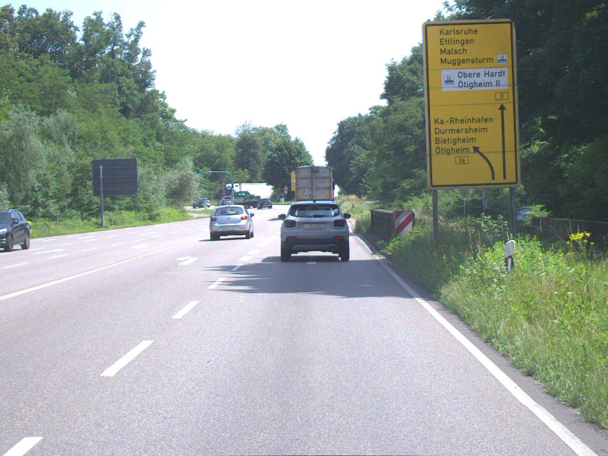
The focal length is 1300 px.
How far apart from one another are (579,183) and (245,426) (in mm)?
46160

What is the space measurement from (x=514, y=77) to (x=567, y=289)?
14971 millimetres

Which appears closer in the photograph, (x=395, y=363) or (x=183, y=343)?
(x=395, y=363)

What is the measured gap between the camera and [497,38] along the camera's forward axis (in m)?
29.6

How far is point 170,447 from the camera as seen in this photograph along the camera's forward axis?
328 inches

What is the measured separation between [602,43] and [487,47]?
11.2 ft

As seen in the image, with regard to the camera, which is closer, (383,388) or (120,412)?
(120,412)

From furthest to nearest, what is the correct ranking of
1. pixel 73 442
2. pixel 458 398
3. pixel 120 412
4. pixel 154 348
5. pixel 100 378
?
pixel 154 348
pixel 100 378
pixel 458 398
pixel 120 412
pixel 73 442

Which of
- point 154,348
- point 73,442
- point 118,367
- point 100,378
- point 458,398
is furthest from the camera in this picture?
point 154,348

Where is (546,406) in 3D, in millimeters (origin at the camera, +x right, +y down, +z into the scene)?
(1874, 1364, 10034)

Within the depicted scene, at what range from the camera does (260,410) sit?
962 centimetres

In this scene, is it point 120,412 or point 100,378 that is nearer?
point 120,412

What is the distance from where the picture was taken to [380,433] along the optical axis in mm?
8724

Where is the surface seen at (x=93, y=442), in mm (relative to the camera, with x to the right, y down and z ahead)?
(-1376, 1391, 8539)

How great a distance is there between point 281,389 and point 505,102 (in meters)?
19.8

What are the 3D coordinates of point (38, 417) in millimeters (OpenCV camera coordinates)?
(-1910, 1350, 9384)

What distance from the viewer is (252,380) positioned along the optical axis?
11460mm

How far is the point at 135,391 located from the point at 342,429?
2.34 meters

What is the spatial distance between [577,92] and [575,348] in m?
16.5

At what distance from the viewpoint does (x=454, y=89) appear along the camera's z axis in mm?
29631

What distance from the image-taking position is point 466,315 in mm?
17786

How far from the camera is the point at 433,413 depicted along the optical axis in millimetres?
9673

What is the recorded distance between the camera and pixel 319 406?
10.1 meters
